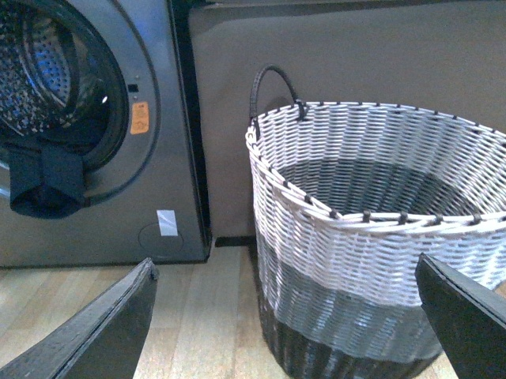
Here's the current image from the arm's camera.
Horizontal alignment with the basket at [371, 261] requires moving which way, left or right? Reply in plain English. With the gripper as reference, the basket at [371, 261] sits to the right.
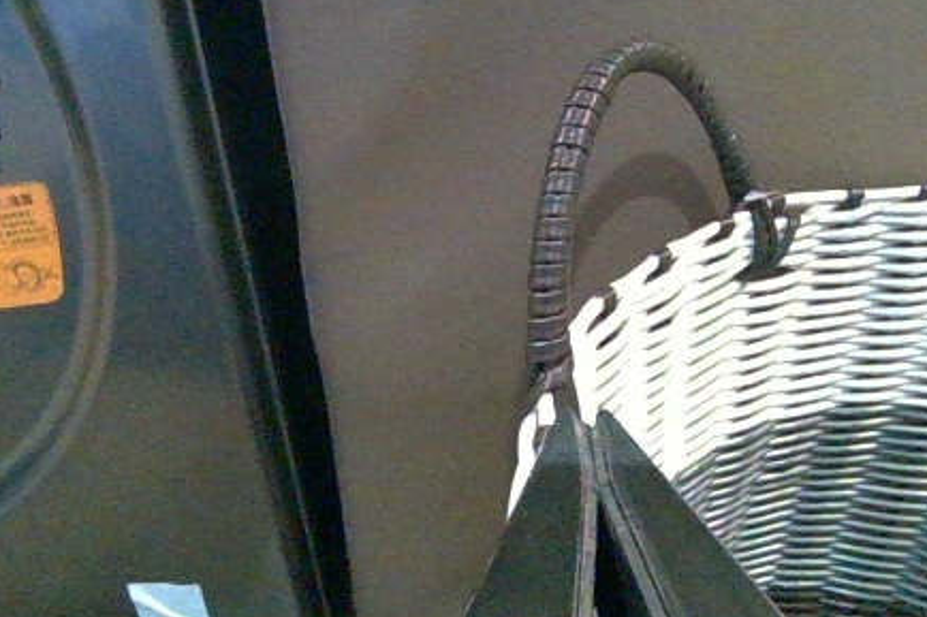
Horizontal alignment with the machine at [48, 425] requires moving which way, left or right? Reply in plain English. With the gripper as reference, the machine at [48, 425] sits to the left.
